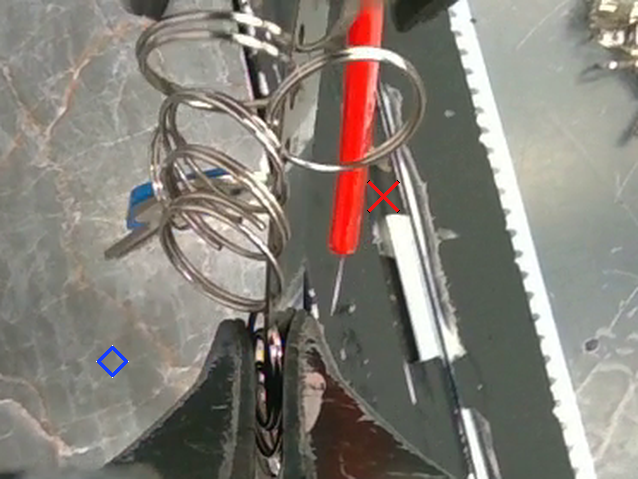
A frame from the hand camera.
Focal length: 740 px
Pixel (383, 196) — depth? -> 35.6 centimeters
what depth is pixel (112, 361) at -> 29.2 centimeters
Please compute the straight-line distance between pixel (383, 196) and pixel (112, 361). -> 14.7 centimeters
